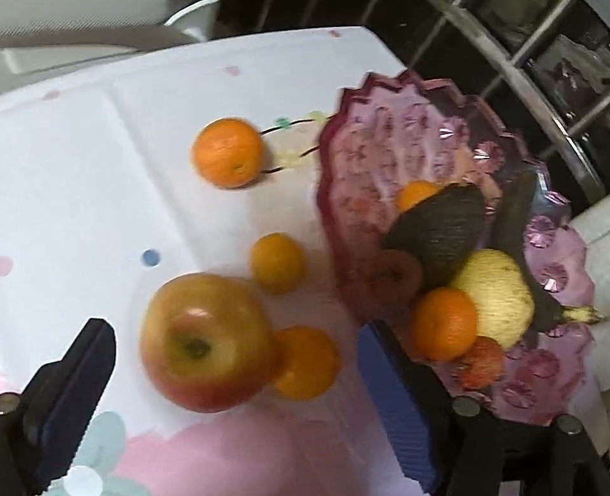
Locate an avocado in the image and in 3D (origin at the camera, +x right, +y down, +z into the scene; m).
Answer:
[439, 232], at (0.082, -0.009, 0.231)

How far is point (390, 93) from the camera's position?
0.886 ft

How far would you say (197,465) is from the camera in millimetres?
182

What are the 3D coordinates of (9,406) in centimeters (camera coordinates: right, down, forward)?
(-6.1, 3.6, 6.2)

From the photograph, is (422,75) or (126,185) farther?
(422,75)

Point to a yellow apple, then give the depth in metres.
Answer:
(496, 296), 0.233 metres

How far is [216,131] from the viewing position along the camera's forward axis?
0.222m

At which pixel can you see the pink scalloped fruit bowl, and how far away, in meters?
(352, 149), 0.249 meters

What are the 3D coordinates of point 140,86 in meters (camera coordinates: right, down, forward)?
(-0.121, -0.122, 0.261)

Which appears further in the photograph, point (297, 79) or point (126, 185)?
point (297, 79)

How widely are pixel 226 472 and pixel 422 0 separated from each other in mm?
607

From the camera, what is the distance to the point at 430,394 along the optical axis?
3.38 inches

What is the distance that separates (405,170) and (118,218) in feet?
0.709

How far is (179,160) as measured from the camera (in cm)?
24.9

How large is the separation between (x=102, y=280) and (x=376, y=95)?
217 millimetres

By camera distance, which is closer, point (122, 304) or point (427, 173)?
point (122, 304)

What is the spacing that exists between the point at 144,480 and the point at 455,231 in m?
0.225

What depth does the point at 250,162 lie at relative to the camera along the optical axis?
9.17 inches

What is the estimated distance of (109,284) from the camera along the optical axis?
7.87 inches

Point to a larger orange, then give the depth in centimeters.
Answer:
(228,152), 22.4 centimeters

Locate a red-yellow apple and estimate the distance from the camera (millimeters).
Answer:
[209, 341], 161 millimeters

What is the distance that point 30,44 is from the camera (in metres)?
0.243
